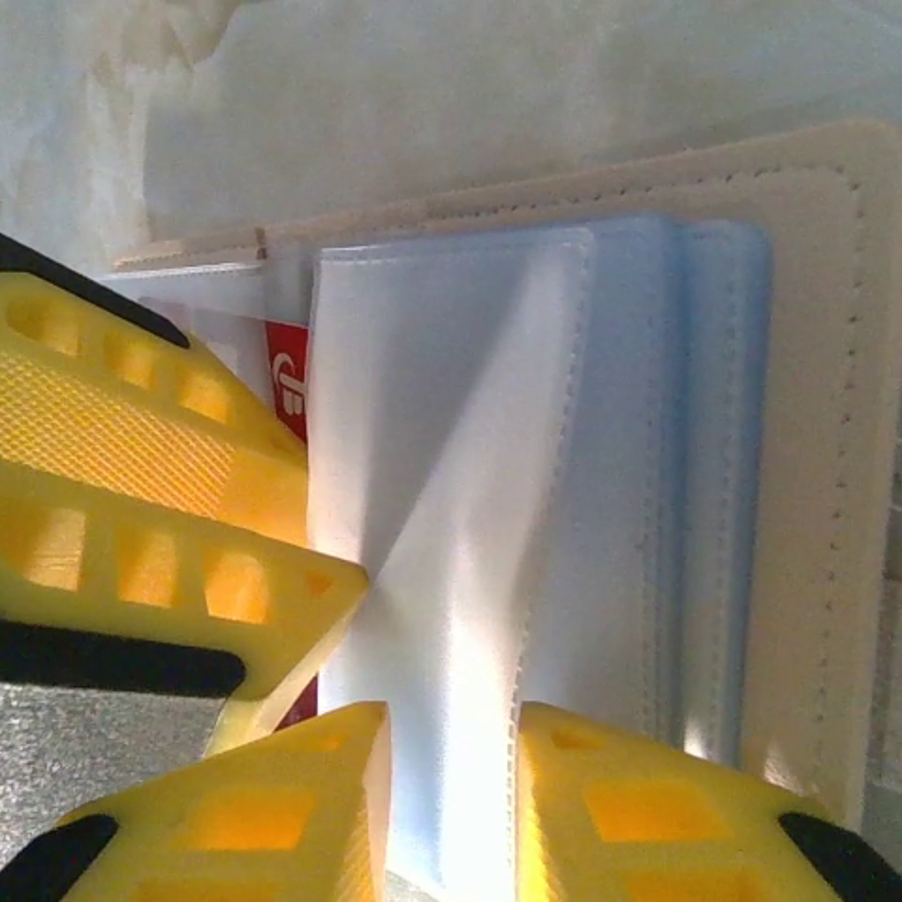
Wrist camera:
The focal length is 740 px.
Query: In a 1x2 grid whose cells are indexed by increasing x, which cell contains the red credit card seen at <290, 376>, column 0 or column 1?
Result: column 0
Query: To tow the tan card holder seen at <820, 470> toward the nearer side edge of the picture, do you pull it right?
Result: yes
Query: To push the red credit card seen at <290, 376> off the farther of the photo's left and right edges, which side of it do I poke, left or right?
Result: left
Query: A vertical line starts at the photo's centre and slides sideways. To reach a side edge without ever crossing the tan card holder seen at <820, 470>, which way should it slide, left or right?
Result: left
